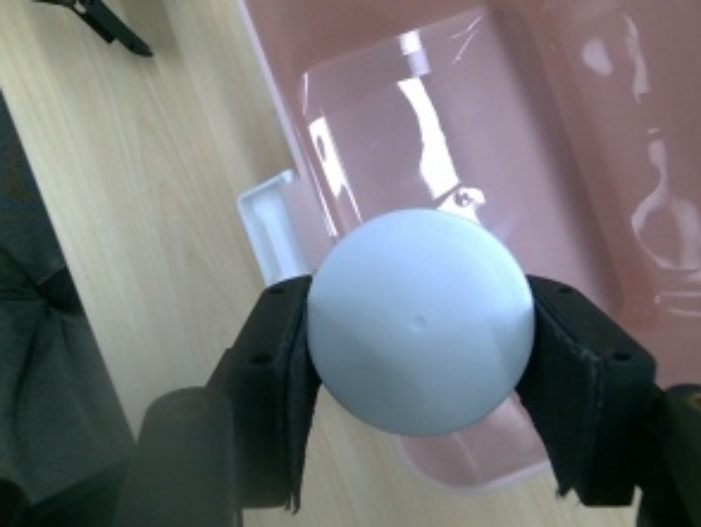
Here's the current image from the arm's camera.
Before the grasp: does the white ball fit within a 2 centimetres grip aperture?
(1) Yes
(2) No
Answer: 2
